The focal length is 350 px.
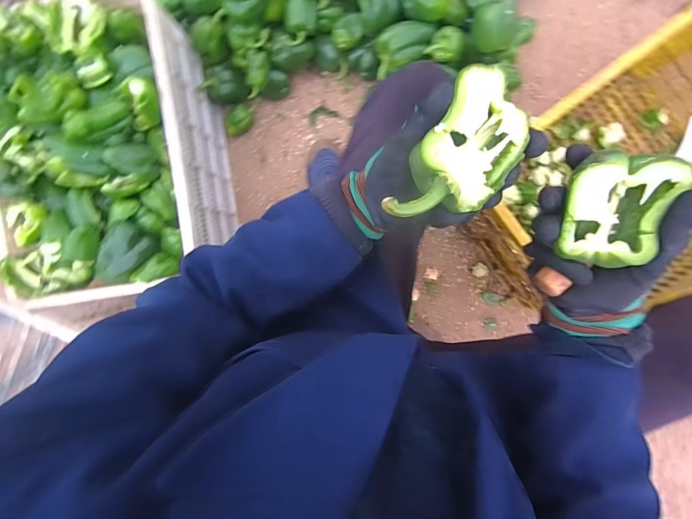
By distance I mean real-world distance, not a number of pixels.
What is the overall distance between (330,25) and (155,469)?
0.799 meters

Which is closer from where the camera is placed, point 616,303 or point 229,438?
point 229,438

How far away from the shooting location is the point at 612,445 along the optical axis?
1.027 feet

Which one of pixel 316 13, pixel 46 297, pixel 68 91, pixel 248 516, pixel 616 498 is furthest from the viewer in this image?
pixel 316 13

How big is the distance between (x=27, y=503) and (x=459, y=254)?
0.805 m

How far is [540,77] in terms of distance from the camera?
2.581ft

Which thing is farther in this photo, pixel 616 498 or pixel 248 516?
pixel 616 498

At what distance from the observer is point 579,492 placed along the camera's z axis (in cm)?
31.0

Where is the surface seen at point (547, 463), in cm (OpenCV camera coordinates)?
(17.8, 18.1, 32.3)

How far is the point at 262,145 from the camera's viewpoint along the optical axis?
0.841 meters

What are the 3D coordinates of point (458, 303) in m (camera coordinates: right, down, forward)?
(0.262, 0.102, 0.839)

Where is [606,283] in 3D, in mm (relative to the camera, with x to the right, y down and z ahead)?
(222, 21, 309)

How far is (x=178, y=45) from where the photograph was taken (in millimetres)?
657

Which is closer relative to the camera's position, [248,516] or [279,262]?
[248,516]

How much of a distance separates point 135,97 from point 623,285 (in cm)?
69.6

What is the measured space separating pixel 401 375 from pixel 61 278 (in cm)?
64.2

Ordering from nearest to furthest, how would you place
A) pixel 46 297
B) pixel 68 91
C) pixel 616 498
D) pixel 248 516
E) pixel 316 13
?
pixel 248 516
pixel 616 498
pixel 68 91
pixel 46 297
pixel 316 13

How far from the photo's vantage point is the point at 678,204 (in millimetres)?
258

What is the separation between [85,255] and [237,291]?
0.421 meters

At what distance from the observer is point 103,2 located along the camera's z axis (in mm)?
568

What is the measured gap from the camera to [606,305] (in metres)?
0.315

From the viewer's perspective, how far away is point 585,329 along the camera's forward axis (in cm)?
32.5

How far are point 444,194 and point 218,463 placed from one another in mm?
204
